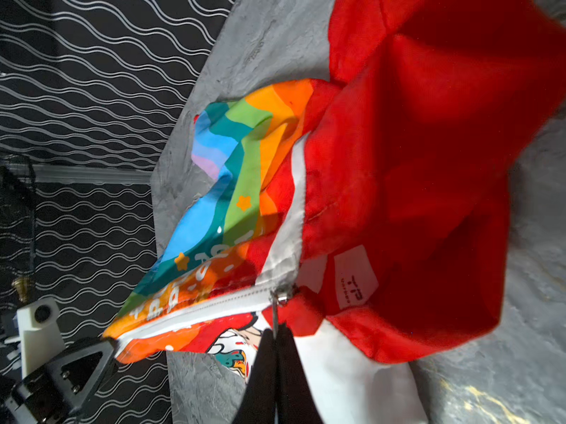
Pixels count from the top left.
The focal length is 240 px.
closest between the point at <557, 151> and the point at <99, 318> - The point at <557, 151>
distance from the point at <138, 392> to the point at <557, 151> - 93.6 centimeters
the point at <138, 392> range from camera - 67.9 centimeters
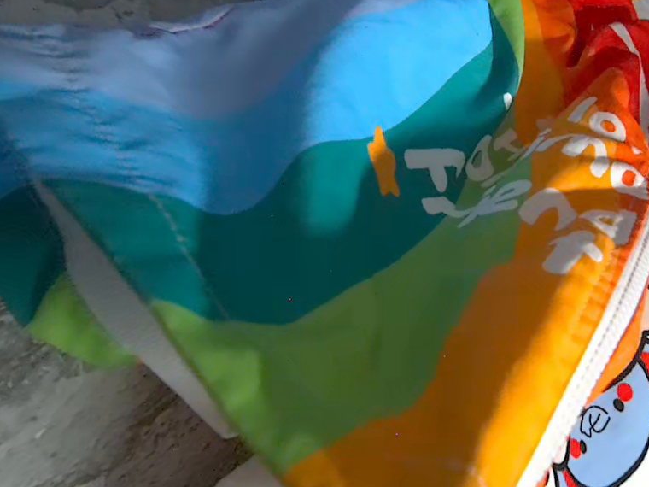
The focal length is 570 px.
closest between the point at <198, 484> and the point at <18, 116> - The point at <18, 116>
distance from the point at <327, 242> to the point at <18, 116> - 7.7 centimeters
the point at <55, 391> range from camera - 20.2 centimeters
